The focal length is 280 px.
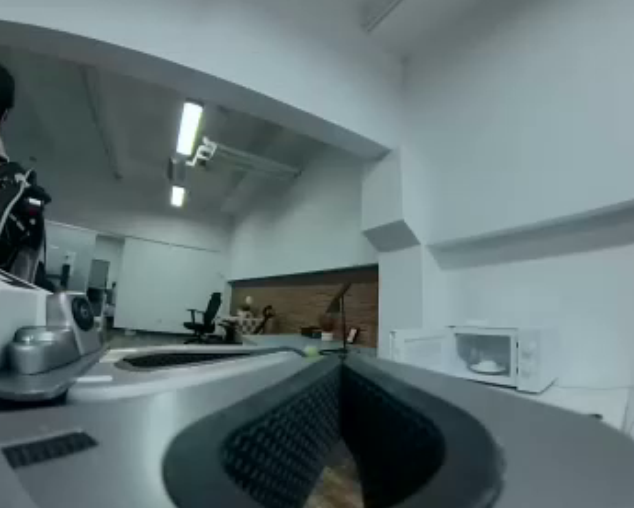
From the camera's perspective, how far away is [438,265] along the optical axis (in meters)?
1.673

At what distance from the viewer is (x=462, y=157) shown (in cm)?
144.5

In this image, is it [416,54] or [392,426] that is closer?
[392,426]

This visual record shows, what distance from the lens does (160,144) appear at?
4169 millimetres

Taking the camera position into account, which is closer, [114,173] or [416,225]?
[416,225]

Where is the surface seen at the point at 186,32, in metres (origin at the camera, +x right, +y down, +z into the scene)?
(-0.715, -1.118, 1.129)

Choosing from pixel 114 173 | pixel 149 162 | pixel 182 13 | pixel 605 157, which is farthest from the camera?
pixel 114 173

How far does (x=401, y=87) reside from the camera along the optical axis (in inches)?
75.55

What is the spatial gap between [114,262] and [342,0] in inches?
262.13

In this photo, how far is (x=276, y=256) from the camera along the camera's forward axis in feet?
12.934

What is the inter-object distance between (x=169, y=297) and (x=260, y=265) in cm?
281.2

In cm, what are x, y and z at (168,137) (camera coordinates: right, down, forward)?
(-239.4, -177.9, 394.4)

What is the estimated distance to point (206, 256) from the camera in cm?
636.1

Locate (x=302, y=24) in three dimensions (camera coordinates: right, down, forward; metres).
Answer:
(-0.138, -1.509, 1.495)

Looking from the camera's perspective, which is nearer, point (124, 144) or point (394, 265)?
point (394, 265)

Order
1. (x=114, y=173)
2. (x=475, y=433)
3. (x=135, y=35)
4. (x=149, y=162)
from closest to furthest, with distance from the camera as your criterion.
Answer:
(x=475, y=433) < (x=135, y=35) < (x=149, y=162) < (x=114, y=173)

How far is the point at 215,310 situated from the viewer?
565.5 centimetres

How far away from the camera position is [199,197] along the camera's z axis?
18.905 ft

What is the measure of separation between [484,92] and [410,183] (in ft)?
2.413

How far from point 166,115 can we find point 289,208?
87.13 inches

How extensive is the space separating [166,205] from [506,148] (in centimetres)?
664.0

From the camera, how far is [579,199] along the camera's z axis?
864mm

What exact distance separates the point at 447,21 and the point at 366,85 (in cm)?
87.6
